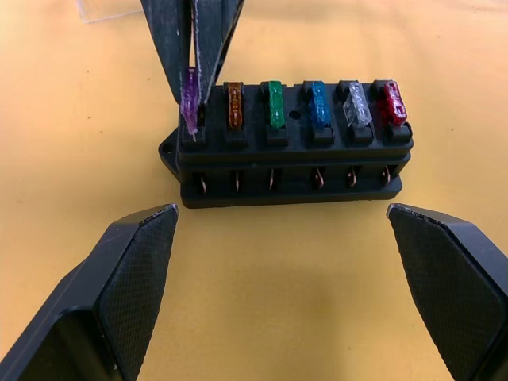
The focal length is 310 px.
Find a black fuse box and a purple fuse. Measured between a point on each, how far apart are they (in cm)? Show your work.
Black fuse box: at (289, 151), depth ≈ 11.5 cm
Purple fuse: at (190, 102), depth ≈ 10.0 cm
Gap in the image plane ≈ 3.6 cm
Depth gap = 11.5 - 10.0 = 1.5 cm
Distance = √(gap in the image plane² + depth gap²) = √(3.6² + 1.5²) = 3.9 cm
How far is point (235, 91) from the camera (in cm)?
12.0
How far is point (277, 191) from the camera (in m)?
0.128
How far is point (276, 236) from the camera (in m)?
0.128
